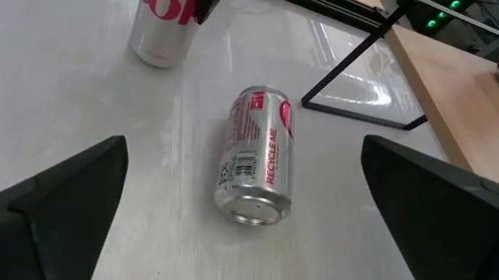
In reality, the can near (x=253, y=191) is six centimetres wide.
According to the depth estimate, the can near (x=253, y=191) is twenty-five centimetres from the camera.
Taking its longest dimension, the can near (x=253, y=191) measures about thirteen centimetres.
